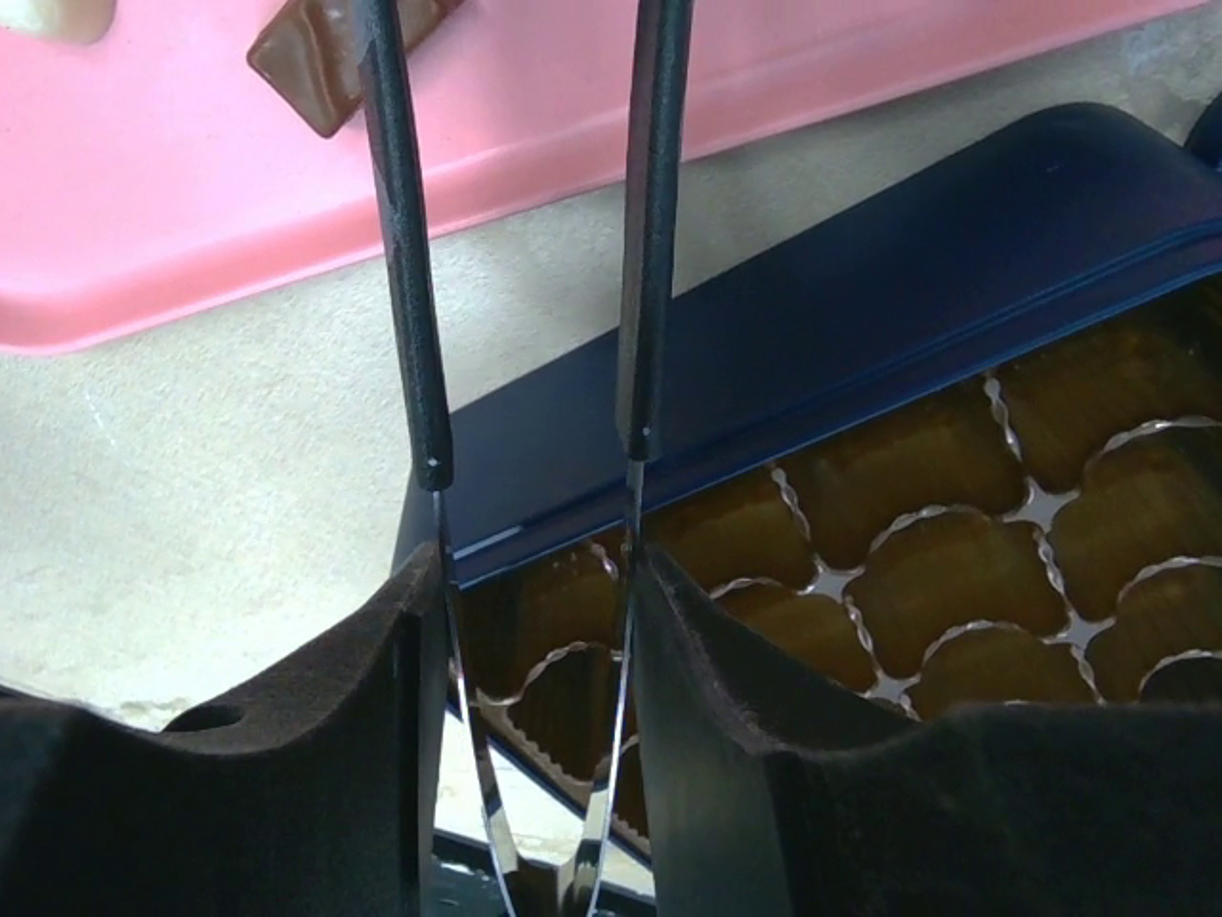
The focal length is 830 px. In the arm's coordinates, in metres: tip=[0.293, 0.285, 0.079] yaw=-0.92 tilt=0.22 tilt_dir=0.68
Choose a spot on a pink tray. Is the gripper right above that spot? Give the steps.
Pink tray: at (60, 191)
Where the gripper would land: (543, 484)
Gap right in the picture ≈ -0.101 m
Gap up in the picture ≈ 0.044 m
Picture right, in the arm's axes = (cos(yaw), sin(yaw)) = (cos(-0.92), sin(-0.92)) = (0.606, -0.796)
Picture up, in the arm's axes = (-sin(yaw), cos(yaw)) = (0.796, 0.606)
Move = gap right * picture right + gap up * picture up = -0.101 * (0.606, -0.796) + 0.044 * (0.796, 0.606) = (-0.026, 0.107) m
Target = tip + move = (0.293, 0.285) + (-0.026, 0.107) = (0.267, 0.392) m
Length of the move = sqrt((-0.026)^2 + 0.107^2) = 0.110 m
Lined up (within 0.02 m)? 0.110 >= 0.02, so no
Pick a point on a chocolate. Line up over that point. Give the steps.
Chocolate: at (300, 56)
Where the gripper would land: (543, 484)
Gap right in the picture ≈ -0.040 m
Gap up in the picture ≈ 0.072 m
Picture right, in the arm's axes = (cos(yaw), sin(yaw)) = (cos(-0.92), sin(-0.92)) = (0.606, -0.796)
Picture up, in the arm's axes = (-sin(yaw), cos(yaw)) = (0.796, 0.606)
Move = gap right * picture right + gap up * picture up = -0.040 * (0.606, -0.796) + 0.072 * (0.796, 0.606) = (0.033, 0.075) m
Target = tip + move = (0.293, 0.285) + (0.033, 0.075) = (0.326, 0.360) m
Length of the move = sqrt(0.033^2 + 0.075^2) = 0.082 m
Lined up before moving (within 0.02 m)? 0.082 >= 0.02, so no
